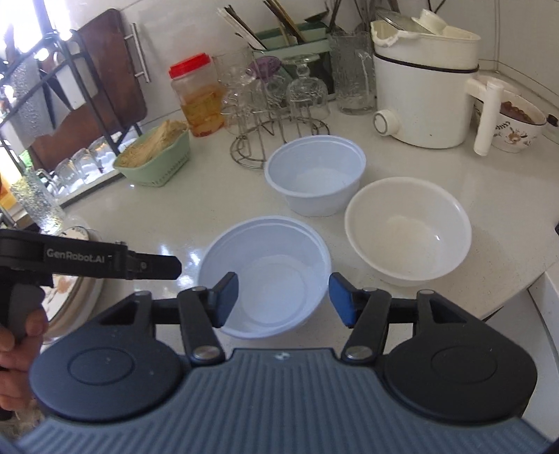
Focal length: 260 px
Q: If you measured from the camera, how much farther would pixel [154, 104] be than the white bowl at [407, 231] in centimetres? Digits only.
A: 29.1
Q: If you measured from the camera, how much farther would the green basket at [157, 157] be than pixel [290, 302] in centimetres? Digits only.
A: 14.8
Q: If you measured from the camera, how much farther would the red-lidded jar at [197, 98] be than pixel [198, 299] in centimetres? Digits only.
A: 38.8
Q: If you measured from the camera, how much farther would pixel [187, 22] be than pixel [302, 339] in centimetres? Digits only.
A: 21.7
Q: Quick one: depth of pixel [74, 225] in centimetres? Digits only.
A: 40.4
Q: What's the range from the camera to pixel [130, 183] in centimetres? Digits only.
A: 45.7
